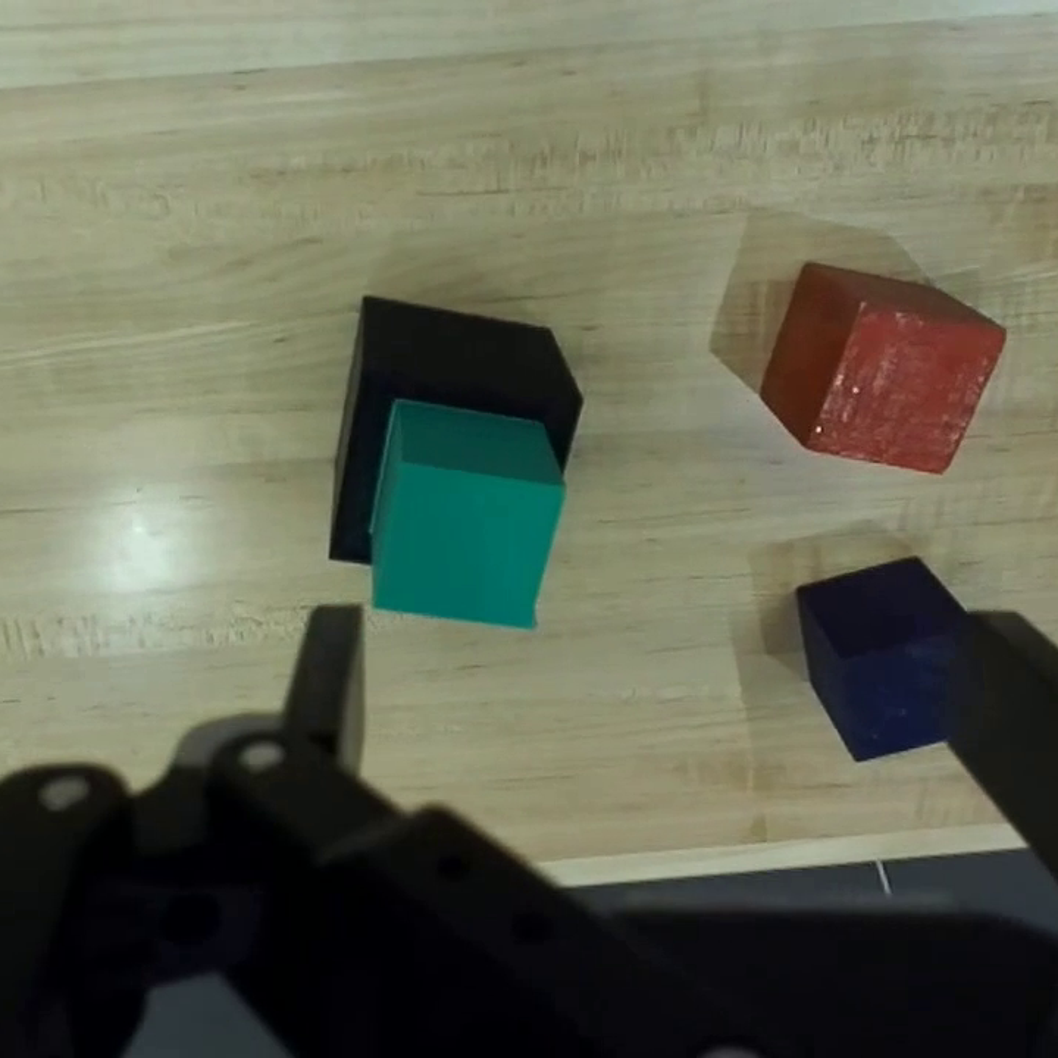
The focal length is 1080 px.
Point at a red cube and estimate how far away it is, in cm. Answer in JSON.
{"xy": [908, 385], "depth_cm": 33.6}
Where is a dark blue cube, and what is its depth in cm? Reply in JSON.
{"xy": [875, 666], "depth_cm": 39.4}
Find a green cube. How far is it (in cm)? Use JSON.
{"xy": [463, 535], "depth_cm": 27.7}
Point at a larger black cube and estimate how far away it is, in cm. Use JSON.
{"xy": [463, 344], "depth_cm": 34.1}
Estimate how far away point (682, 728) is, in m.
0.461
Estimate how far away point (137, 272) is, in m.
0.358
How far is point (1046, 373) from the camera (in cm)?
39.3
